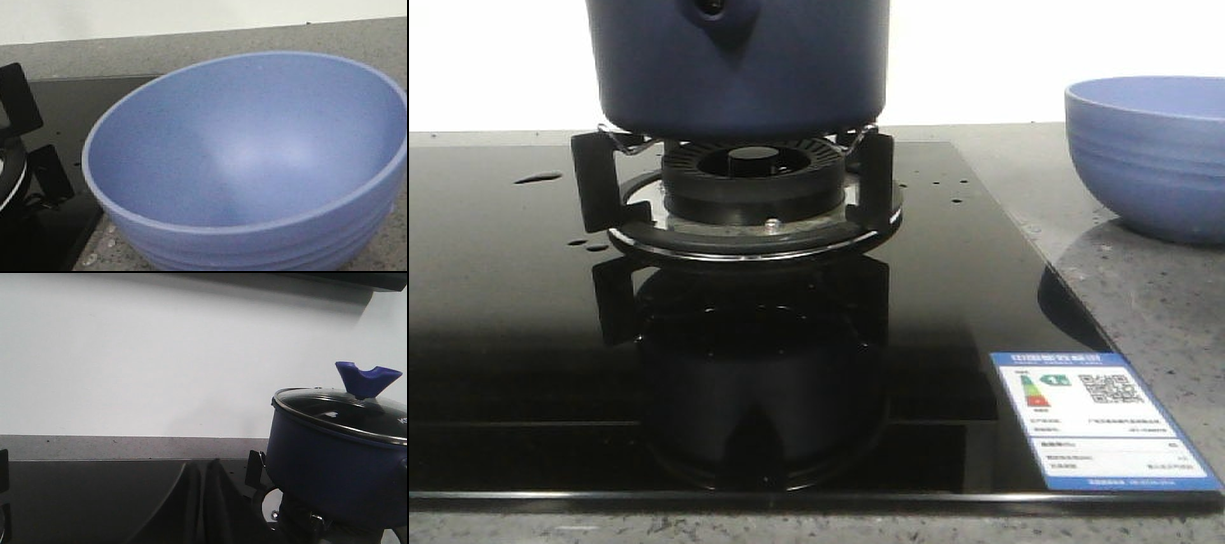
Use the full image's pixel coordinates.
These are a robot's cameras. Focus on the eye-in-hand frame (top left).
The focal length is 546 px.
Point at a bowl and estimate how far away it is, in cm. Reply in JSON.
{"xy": [253, 175], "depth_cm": 31.7}
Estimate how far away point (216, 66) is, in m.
0.303
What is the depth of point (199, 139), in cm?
31.0
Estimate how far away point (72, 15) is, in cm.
56.1
